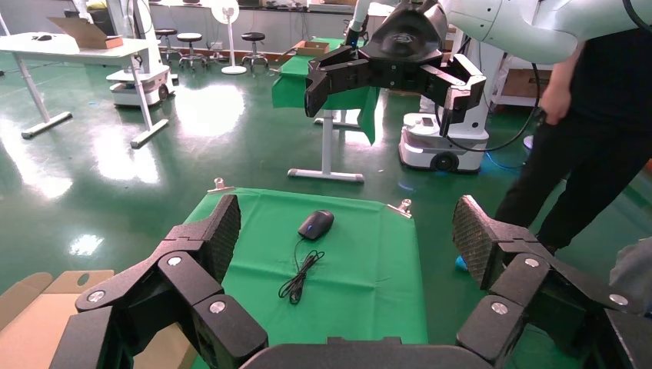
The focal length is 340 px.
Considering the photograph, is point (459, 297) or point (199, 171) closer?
point (459, 297)

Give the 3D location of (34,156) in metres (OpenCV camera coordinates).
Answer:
(-2.375, -0.262, 2.696)

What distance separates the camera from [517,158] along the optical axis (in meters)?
2.88

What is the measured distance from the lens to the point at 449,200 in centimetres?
234.0

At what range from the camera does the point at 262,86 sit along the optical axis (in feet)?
14.21

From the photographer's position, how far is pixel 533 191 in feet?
4.48

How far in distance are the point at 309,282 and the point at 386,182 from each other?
6.151 ft

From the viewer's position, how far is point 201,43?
198.13 inches

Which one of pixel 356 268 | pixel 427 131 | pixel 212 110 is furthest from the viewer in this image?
pixel 212 110

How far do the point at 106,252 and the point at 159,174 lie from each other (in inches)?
32.50

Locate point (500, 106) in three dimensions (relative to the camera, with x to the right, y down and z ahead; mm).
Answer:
(2014, -951, 3849)

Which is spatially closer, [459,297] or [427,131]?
[459,297]

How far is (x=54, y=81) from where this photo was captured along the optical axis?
418.4cm

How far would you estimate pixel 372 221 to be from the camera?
2.948ft

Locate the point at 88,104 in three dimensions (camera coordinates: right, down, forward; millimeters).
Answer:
(-2611, -924, 3624)

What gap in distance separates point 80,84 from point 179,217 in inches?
129.01

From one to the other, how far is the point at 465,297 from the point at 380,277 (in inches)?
44.63

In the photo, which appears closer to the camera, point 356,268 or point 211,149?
point 356,268

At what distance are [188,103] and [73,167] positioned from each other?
1.46m

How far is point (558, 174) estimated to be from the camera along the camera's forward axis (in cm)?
128.6

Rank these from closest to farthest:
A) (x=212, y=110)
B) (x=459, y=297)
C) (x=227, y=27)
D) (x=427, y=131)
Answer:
1. (x=459, y=297)
2. (x=427, y=131)
3. (x=212, y=110)
4. (x=227, y=27)

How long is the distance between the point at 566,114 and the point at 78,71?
222.16 inches

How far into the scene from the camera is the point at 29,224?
79.86 inches
